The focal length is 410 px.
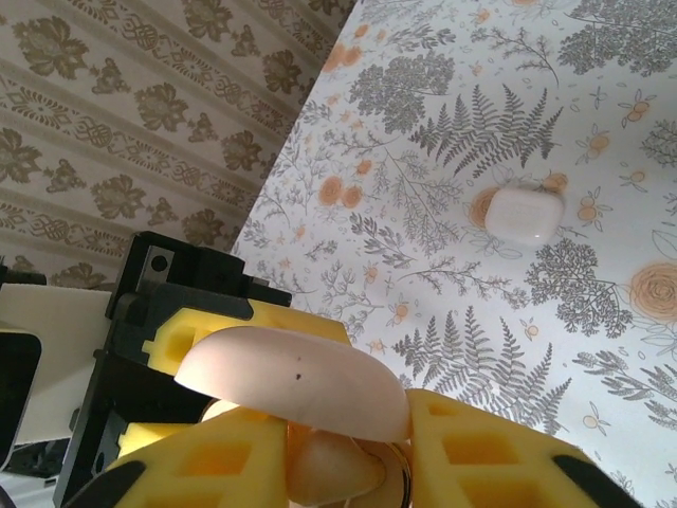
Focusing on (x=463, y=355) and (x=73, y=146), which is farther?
(x=73, y=146)

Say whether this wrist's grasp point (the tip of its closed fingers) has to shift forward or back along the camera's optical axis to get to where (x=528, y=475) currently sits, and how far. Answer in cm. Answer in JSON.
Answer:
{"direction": "back", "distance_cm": 3.5}

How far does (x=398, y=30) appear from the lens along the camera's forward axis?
0.530 meters

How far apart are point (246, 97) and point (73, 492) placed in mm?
609

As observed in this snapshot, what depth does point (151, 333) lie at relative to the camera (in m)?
0.124

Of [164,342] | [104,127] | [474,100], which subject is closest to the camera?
[164,342]

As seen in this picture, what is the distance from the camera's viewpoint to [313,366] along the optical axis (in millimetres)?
78

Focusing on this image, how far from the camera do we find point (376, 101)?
1.712 feet

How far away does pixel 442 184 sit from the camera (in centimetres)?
42.3

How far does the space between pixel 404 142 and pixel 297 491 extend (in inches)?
17.17

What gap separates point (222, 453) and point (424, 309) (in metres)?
0.342

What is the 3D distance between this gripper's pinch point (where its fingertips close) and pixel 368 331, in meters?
0.345

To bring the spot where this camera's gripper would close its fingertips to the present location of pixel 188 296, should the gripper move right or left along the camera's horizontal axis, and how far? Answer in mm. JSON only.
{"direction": "left", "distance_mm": 47}

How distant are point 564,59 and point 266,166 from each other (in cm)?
47.4

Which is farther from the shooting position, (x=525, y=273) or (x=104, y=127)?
(x=104, y=127)

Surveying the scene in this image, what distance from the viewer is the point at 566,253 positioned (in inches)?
12.94

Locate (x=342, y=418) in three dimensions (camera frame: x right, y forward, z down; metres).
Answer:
(0.000, 0.075, 0.030)

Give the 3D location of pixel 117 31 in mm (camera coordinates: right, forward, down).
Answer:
(-279, 509, -277)

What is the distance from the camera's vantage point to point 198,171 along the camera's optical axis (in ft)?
2.107

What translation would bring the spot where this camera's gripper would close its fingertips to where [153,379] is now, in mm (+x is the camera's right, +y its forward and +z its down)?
(-66, 49, 8)

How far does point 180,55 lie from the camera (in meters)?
0.563

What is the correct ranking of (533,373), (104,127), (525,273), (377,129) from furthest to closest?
(104,127) > (377,129) > (525,273) > (533,373)

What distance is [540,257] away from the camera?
34.1 cm

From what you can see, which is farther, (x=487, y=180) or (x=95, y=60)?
(x=95, y=60)

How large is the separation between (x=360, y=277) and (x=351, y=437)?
1.241 ft

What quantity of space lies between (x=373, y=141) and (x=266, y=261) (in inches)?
8.71

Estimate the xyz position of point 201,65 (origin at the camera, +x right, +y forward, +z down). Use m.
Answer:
(-0.199, 0.584, -0.268)
